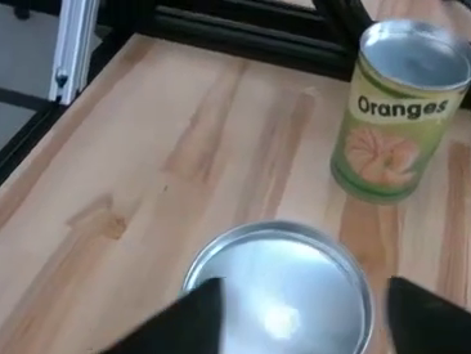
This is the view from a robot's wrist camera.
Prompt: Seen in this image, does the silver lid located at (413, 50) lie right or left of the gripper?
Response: right

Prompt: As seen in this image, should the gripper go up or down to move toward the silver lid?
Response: up

